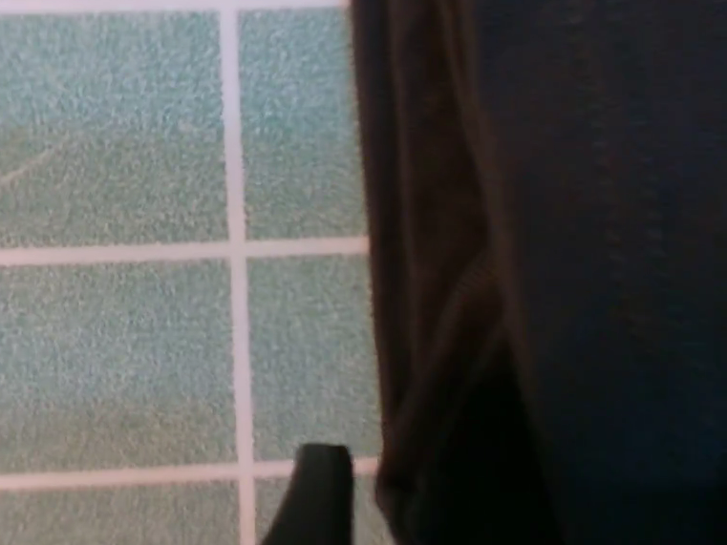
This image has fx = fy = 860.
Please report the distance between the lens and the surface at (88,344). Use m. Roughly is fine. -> around 0.13 meters
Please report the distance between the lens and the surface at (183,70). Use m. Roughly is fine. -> around 0.12 meters
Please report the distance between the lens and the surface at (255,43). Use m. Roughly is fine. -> around 0.12 meters
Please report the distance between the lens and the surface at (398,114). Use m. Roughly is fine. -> around 0.13 meters
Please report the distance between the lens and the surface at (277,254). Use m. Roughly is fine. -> around 0.13 meters
